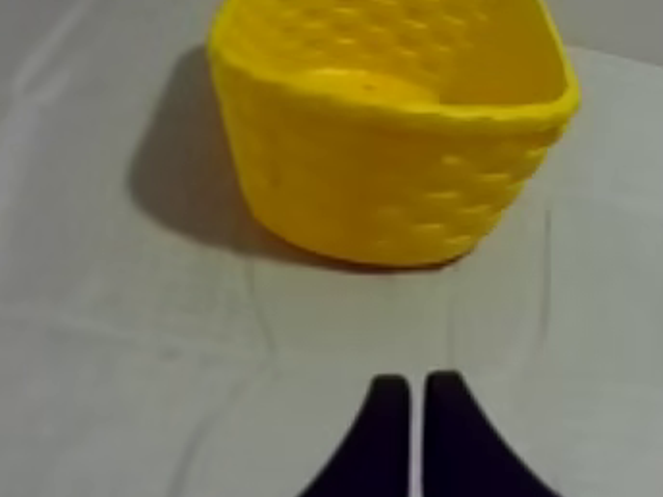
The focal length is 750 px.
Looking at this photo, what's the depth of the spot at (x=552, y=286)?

Approximately 42.8 centimeters.

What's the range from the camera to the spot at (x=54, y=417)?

Approximately 31.1 centimeters.

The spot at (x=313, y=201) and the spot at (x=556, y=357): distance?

Approximately 15.3 centimeters.

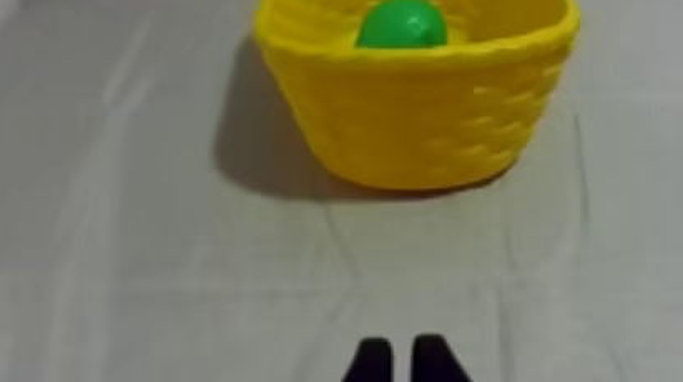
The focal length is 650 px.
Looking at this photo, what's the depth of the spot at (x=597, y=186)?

Approximately 41.0 centimeters.

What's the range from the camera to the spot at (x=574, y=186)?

Approximately 41.0 centimeters.

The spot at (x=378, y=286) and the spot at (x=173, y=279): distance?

Approximately 12.3 centimeters.

